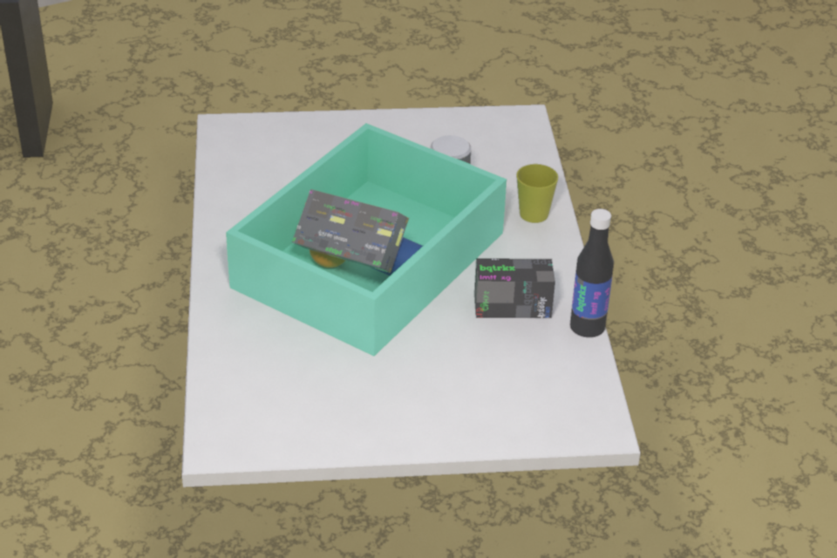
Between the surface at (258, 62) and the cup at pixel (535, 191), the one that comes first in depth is the cup at pixel (535, 191).
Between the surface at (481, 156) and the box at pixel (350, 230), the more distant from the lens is the surface at (481, 156).
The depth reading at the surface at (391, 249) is 8 ft.
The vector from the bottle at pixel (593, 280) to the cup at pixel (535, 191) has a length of 1 ft.
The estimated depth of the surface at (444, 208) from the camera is 9 ft.
